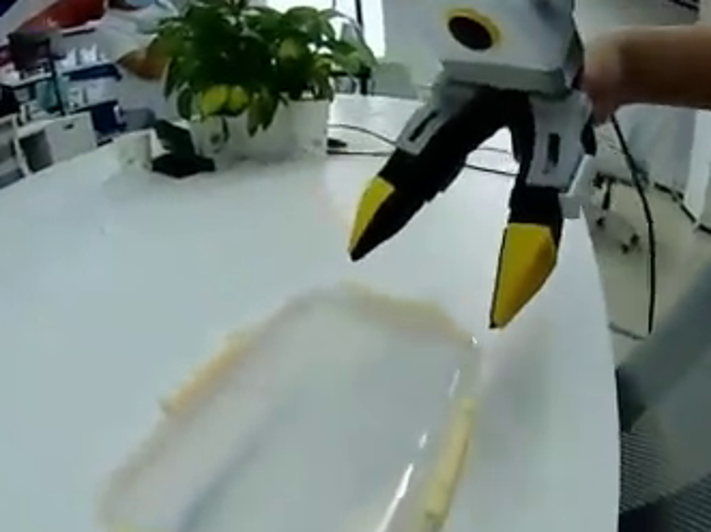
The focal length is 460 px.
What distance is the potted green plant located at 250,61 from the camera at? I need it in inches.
27.9 in
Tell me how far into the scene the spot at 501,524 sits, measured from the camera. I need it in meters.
0.198 m
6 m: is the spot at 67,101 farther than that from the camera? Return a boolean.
false
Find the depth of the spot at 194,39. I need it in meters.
0.697 m
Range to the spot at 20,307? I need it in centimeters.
35.9 cm
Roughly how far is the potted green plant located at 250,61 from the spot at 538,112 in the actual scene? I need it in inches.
24.4 in
